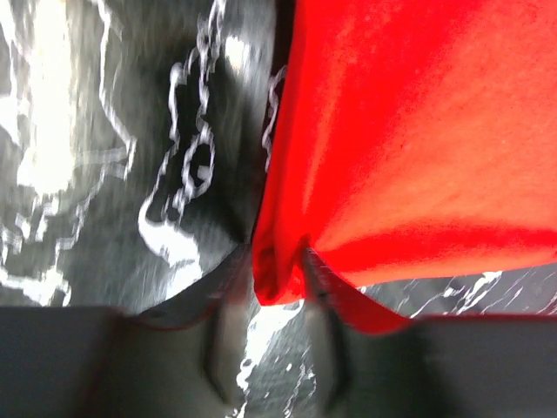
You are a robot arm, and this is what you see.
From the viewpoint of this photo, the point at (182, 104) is 0.115 m away.
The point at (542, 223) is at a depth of 0.201 m.
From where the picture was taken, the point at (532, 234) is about 0.201 m away.
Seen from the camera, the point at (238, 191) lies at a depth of 0.140 m.
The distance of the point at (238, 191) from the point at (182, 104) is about 0.041 m.
